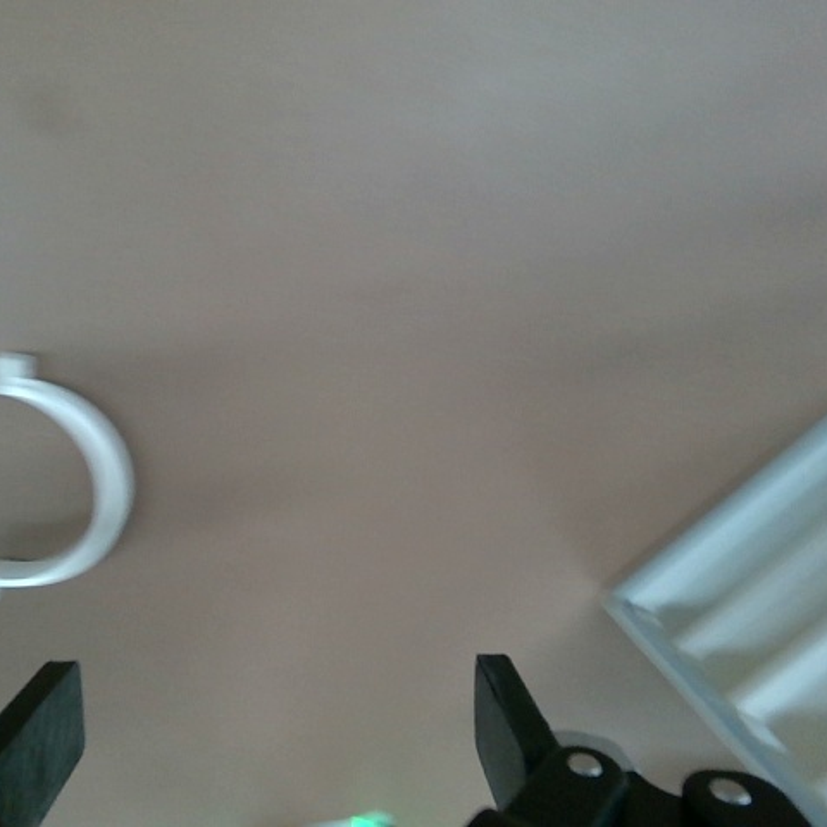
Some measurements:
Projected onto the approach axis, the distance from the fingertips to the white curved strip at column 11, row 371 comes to 12.5 in.
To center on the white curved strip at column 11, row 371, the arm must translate left.
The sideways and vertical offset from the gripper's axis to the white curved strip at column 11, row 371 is 8.4 in to the left and 2.8 in up.
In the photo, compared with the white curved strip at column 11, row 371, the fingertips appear lower.
